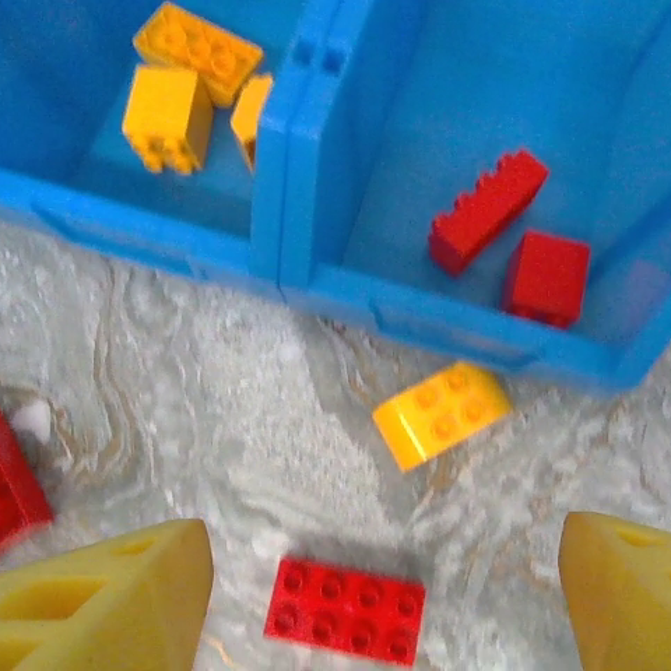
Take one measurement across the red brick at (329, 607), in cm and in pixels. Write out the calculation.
Physical size ≈ 6.4 cm
Edge pixels: (271, 595), (420, 627)
Size in pixels = √((420 - 271)² + (627 - 595)²) = 152 px
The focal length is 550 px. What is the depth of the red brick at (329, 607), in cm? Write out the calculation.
Distance from the camera = focal length × physical size / size in pixels = 550 × 6.4 / 152 = 23.2 cm
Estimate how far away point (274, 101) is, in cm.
18.3
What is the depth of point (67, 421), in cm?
26.3
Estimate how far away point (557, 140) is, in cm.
30.8
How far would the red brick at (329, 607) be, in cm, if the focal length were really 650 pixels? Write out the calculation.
Distance from the camera = focal length × physical size / size in pixels = 650 × 6.4 / 152 = 27.4 cm
